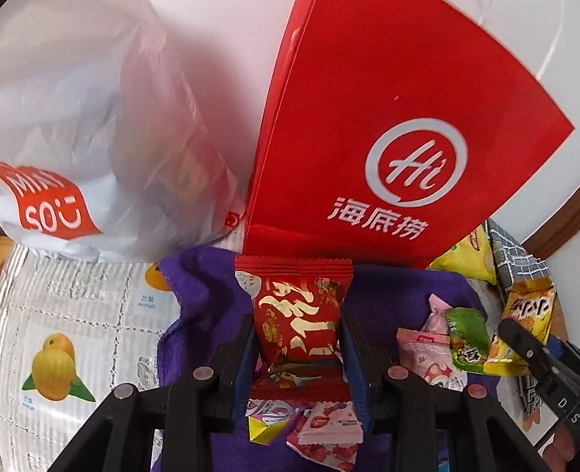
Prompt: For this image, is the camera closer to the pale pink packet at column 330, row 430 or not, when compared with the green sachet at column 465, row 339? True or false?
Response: True

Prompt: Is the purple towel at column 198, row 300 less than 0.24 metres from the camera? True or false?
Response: True

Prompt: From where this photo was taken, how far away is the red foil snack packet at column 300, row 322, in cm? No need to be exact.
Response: 10 centimetres

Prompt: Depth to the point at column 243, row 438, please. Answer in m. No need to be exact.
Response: 0.16 metres

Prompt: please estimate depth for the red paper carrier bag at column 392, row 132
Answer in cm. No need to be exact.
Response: 16 centimetres

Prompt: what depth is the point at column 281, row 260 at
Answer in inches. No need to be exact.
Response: 5 inches

